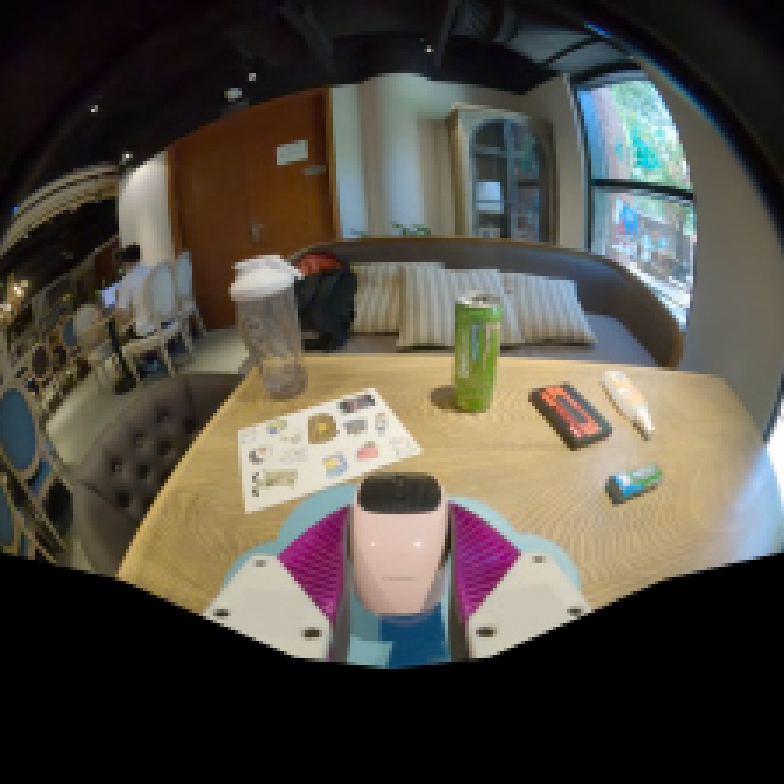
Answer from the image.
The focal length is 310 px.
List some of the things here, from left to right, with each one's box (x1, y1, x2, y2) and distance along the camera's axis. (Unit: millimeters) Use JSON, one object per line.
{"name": "clear shaker bottle", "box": [231, 256, 308, 399], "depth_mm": 353}
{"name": "white sticker sheet", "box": [238, 388, 420, 514], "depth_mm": 383}
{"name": "brown sofa", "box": [290, 238, 682, 368], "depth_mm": 1068}
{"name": "black backpack", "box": [294, 262, 357, 354], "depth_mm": 1202}
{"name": "striped pillow", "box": [350, 262, 441, 332], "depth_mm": 1211}
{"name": "striped pillow", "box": [396, 266, 525, 350], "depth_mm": 1120}
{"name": "glass door cabinet", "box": [448, 105, 556, 242], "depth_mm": 2045}
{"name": "green beverage can", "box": [455, 290, 504, 413], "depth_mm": 332}
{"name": "striped pillow", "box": [504, 273, 598, 343], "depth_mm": 1062}
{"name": "white glue bottle", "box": [602, 371, 654, 438], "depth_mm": 400}
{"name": "small green battery", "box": [606, 466, 662, 504], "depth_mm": 245}

